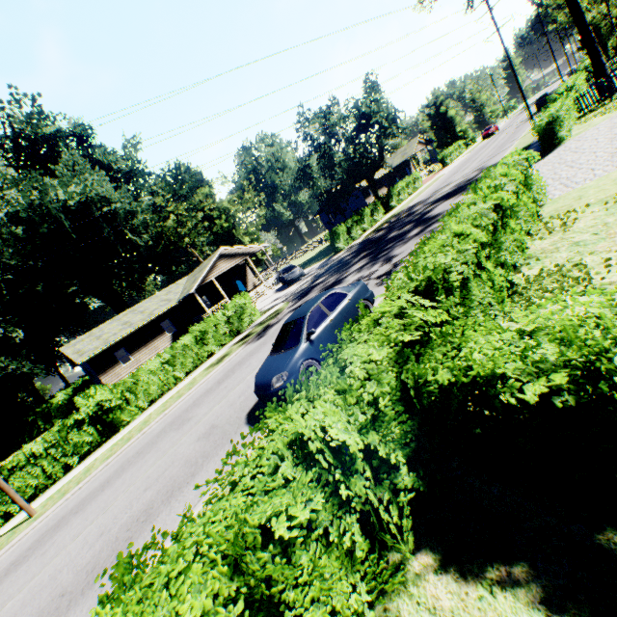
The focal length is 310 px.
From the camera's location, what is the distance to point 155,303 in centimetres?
3441

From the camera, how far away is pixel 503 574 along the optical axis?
286 centimetres

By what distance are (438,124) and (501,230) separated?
68.7 meters

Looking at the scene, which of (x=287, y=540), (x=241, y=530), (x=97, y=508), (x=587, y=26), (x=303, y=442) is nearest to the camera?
(x=241, y=530)

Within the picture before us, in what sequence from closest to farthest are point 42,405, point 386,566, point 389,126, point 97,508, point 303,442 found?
1. point 303,442
2. point 386,566
3. point 97,508
4. point 389,126
5. point 42,405

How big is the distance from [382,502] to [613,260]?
6.21m

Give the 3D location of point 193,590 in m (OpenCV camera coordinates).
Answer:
(-0.76, 1.86, 2.03)

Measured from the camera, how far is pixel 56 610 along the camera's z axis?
20.0ft

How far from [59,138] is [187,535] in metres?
62.0

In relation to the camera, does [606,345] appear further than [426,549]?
No

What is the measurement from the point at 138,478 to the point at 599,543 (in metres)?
10.8

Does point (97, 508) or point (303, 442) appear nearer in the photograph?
point (303, 442)

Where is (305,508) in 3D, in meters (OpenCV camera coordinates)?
(-0.03, 1.68, 2.59)

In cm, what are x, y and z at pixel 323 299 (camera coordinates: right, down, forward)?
(45, -27, 922)

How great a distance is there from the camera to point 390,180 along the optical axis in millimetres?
55938

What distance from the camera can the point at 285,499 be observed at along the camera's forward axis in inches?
99.0

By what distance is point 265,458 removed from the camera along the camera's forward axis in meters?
3.13

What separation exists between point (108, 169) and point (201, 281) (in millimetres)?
35198

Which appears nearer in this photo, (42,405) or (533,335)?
(533,335)

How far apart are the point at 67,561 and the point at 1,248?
39219 millimetres

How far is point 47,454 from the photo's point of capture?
14.3 meters

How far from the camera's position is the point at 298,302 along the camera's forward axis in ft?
64.7

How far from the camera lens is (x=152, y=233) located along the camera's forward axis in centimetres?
4575
